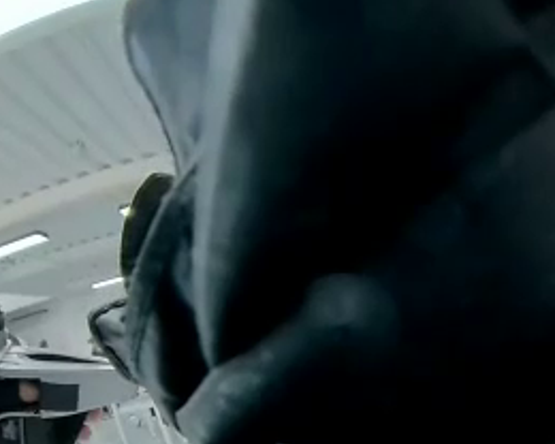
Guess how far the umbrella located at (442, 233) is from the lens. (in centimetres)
7.0 centimetres
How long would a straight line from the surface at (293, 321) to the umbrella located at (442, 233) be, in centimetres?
4.6 centimetres
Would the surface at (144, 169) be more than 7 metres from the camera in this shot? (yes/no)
no
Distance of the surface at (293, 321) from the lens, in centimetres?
8.7 centimetres
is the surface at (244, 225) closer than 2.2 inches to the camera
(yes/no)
no
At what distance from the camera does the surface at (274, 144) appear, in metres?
0.082 metres
